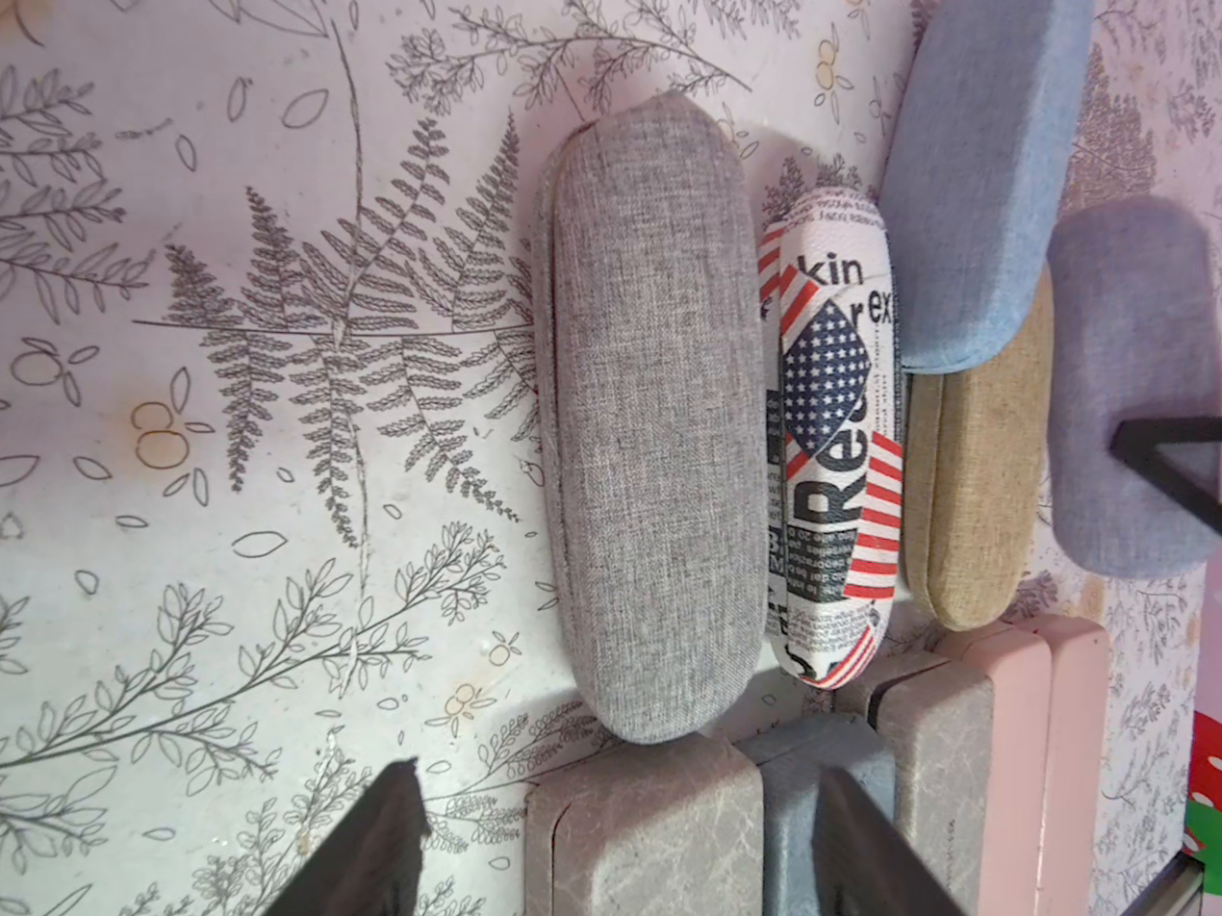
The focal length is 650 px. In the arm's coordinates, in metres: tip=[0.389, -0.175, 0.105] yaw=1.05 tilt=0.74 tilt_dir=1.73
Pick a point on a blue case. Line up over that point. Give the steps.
Blue case: at (982, 145)
Spot straight below the gripper: (433, 617)
Offset right in the image ≈ 0.175 m
Offset up in the image ≈ 0.135 m
Image right, in the arm's axes = (cos(yaw), sin(yaw)) = (cos(1.05), sin(1.05)) = (0.498, 0.867)
Image up, in the arm's axes = (-sin(yaw), cos(yaw)) = (-0.867, 0.498)
Move = offset right × image right + offset up × image up = 0.175 × (0.498, 0.867) + 0.135 × (-0.867, 0.498) = (-0.030, 0.219) m
Goal = tip + move = (0.389, -0.175) + (-0.030, 0.219) = (0.359, 0.044) m
Distance to move = √((-0.030)² + 0.219²) = 0.221 m
Lined up before the move (within 0.02 m)? 0.221 ≥ 0.02, so no
